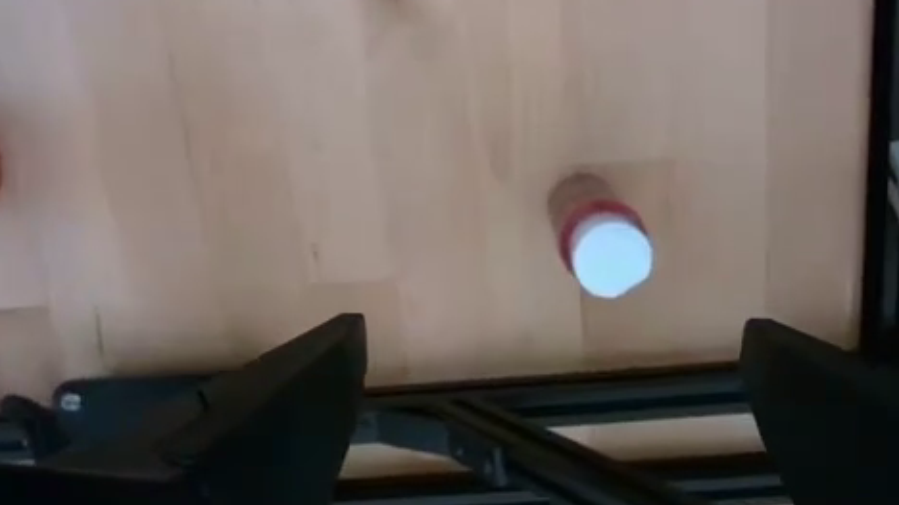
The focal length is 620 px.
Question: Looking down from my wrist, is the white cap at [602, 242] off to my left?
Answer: nope

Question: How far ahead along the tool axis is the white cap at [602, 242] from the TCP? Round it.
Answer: 10 cm forward.

